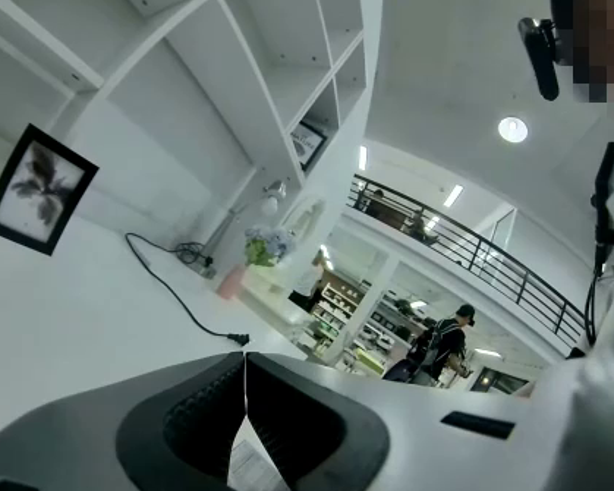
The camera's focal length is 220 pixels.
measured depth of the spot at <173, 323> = 31.0 cm.
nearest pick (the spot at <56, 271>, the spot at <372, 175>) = The spot at <56, 271>.
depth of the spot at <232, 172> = 80.9 cm.
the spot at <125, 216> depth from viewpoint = 48.3 cm.
